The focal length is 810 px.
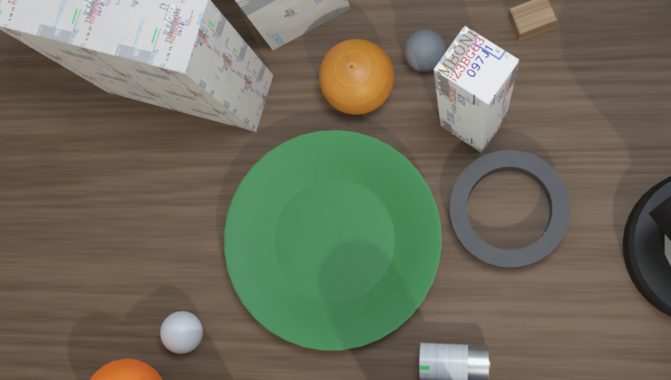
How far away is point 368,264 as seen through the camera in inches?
30.22

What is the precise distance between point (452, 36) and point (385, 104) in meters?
0.093

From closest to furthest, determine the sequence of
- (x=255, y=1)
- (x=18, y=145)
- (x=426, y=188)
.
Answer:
(x=255, y=1) → (x=426, y=188) → (x=18, y=145)

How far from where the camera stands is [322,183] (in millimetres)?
785

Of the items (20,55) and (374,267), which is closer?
(374,267)

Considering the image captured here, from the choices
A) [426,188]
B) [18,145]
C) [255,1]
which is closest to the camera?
[255,1]

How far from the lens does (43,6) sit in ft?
2.045

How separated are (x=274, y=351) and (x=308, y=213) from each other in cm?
13.5

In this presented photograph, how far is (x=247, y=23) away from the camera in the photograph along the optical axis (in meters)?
0.823

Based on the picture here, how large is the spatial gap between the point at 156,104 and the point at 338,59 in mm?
205

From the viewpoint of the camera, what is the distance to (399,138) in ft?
2.570

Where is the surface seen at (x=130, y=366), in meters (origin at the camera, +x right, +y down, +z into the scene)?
(-0.188, 0.161, 0.742)

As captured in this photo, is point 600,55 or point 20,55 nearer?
point 600,55

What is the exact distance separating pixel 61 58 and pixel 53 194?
0.182 meters

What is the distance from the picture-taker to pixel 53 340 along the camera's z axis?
0.810m

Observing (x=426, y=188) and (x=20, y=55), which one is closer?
(x=426, y=188)

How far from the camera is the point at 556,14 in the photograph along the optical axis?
77.6 centimetres

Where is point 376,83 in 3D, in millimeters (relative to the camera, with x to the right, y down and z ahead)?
(37, -96, 736)

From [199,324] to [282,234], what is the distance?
0.381ft

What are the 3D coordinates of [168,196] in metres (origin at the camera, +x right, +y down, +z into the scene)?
(-0.167, 0.007, 0.811)

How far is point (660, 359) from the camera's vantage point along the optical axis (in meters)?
0.721

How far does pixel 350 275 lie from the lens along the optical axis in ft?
2.523

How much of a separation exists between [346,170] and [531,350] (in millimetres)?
239
